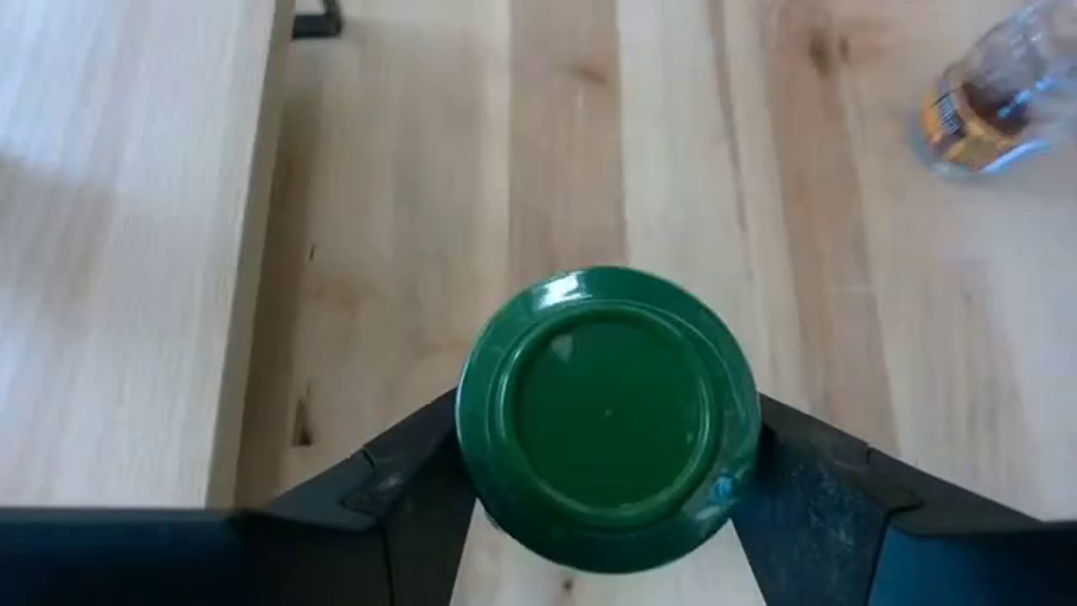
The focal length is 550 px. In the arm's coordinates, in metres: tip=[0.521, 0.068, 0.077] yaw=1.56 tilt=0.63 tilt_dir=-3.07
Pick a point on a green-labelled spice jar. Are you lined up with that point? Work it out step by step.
Green-labelled spice jar: pixel (608, 404)
Going straight down, the gripper lands at: (592, 403)
Error right in the picture ≈ 0.001 m
Error up in the picture ≈ -0.003 m
Picture right, in the arm's axes = (cos(yaw), sin(yaw)) = (cos(1.56), sin(1.56)) = (0.011, 1.000)
Picture up, in the arm's axes = (-sin(yaw), cos(yaw)) = (-1.000, 0.011)
Move = error right × picture right + error up × picture up = 0.001 × (0.011, 1.000) + (-0.003) × (-1.000, 0.011) = (0.003, 0.001) m
New position = tip + move = (0.521, 0.068) + (0.003, 0.001) = (0.524, 0.069) m
Distance to move = √(0.003² + 0.001²) = 0.003 m
Lined up (within 0.02 m)? 0.003 < 0.02, so yes
